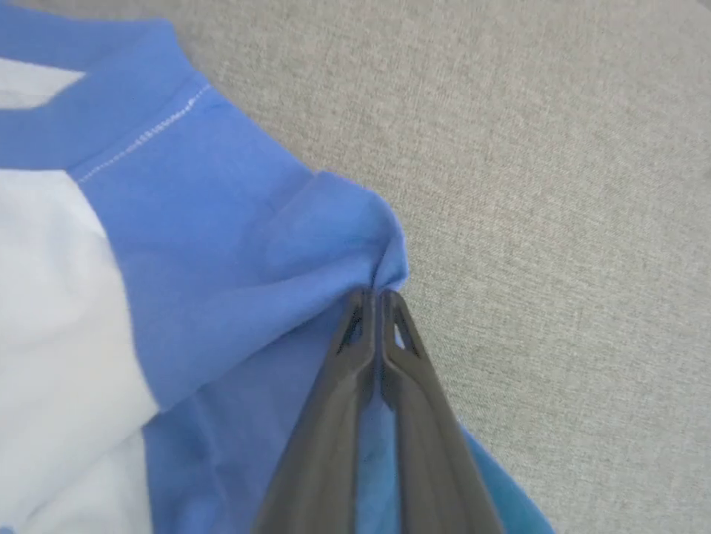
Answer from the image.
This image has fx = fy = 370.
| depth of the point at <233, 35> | 12.1 cm |
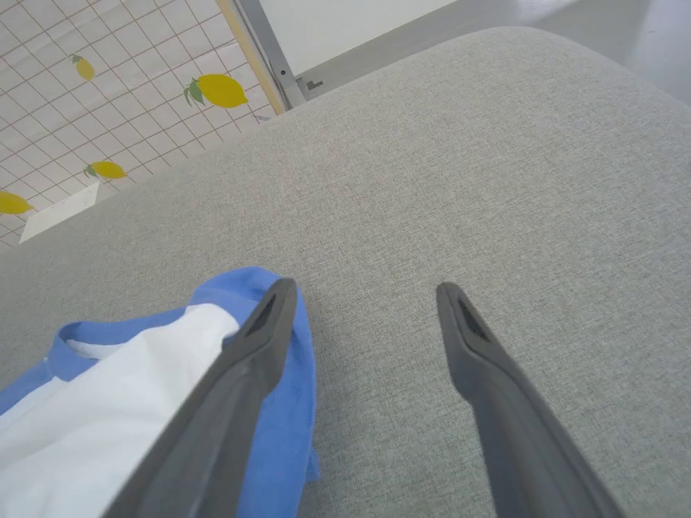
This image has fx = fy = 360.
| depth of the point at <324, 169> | 28.8 cm |
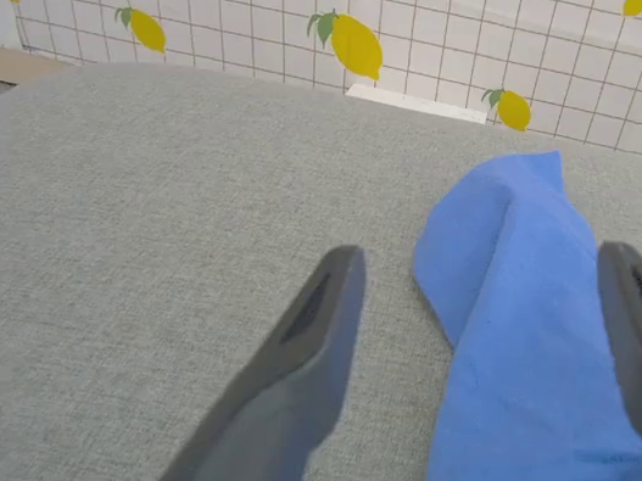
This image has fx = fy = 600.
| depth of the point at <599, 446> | 16.3 cm |
